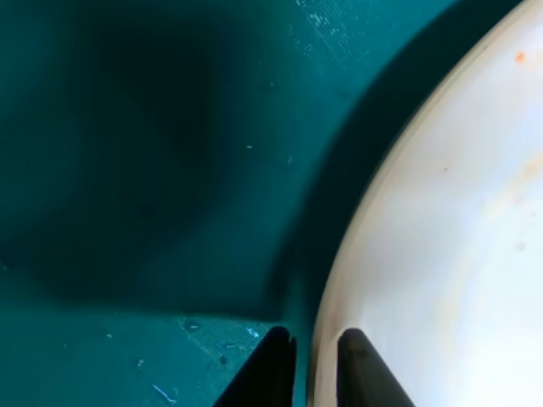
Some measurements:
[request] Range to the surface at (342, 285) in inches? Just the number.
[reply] 4.0
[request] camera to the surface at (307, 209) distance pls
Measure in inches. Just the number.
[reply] 3.9
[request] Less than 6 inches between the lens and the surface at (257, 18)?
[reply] yes
